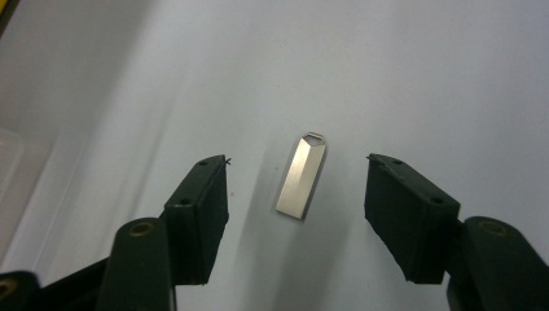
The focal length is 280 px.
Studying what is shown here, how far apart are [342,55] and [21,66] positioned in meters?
0.181

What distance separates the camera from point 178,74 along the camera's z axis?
0.147 m

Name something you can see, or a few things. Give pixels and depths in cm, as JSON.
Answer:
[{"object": "small metal USB flash drive", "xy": [301, 175], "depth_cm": 12.7}]

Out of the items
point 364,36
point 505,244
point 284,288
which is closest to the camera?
point 505,244

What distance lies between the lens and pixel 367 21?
5.53 inches

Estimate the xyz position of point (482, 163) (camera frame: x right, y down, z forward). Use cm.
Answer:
(8.8, 0.3, 11.9)

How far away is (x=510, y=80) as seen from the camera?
0.125 m

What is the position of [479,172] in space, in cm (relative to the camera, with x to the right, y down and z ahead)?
(8.7, 0.7, 11.8)

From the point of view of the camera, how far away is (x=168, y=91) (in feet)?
0.478

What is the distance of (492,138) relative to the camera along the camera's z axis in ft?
0.395

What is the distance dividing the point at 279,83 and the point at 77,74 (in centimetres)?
11.4

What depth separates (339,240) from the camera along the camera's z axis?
0.389ft

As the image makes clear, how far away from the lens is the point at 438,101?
127mm

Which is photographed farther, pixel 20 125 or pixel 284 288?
pixel 20 125

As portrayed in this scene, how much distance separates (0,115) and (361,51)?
0.197m

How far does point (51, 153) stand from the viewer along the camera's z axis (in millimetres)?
146

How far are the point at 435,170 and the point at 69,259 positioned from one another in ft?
0.563

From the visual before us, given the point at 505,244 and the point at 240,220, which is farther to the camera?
the point at 240,220
